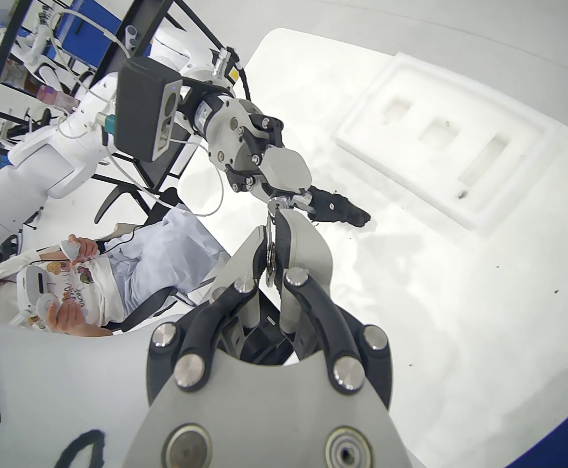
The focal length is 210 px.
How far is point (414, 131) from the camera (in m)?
0.378
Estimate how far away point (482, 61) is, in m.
0.811
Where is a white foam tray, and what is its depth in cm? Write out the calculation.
Location: (462, 145)
Endpoints: (412, 191), (481, 84)
Span in the image = sqrt((481 - 412)^2 + (191 - 84)^2) = 127 px
Real span: about 22.1 cm
Depth = focal length * real span / span in the image = 210 * 22.1 / 127 = 36.5 cm
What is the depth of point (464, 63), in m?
0.843
